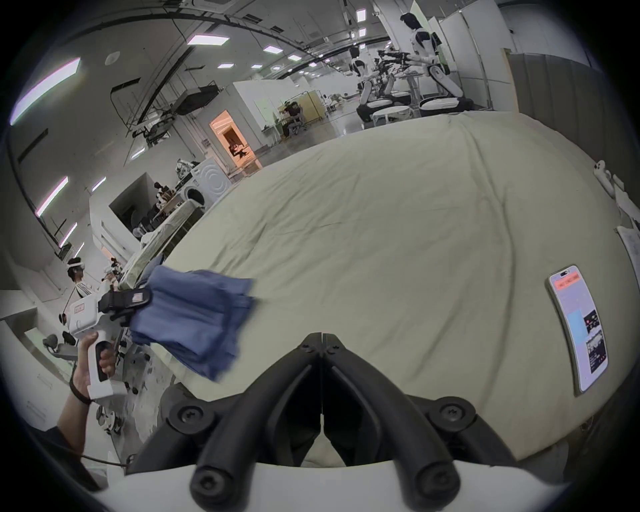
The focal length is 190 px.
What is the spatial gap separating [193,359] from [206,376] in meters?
0.033

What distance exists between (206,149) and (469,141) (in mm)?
8596

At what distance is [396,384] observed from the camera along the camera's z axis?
0.141 metres

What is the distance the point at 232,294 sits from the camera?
0.297 meters

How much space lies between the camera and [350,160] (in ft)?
1.814

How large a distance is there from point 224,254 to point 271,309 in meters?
0.286

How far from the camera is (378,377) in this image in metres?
0.068

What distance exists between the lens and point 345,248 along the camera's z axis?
293 mm

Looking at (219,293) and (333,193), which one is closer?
(219,293)

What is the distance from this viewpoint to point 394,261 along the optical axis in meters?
0.236

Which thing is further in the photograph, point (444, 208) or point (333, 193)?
point (333, 193)

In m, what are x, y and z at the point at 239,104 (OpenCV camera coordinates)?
(-2.951, -5.591, 5.092)

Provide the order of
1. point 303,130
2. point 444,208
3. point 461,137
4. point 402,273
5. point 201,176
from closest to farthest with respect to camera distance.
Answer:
point 402,273, point 444,208, point 461,137, point 201,176, point 303,130

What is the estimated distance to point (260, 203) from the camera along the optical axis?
2.053ft

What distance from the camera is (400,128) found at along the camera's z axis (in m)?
0.646

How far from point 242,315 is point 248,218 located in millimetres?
374

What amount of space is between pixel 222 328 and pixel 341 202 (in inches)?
13.03

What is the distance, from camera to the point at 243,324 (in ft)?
0.901

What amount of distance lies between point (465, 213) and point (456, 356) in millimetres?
208

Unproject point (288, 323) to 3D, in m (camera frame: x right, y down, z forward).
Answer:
(-0.042, 0.090, 0.243)

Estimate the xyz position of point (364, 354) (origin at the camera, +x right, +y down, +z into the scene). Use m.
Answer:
(0.046, 0.101, 0.176)

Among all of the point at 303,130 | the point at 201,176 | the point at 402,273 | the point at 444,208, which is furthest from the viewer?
the point at 303,130
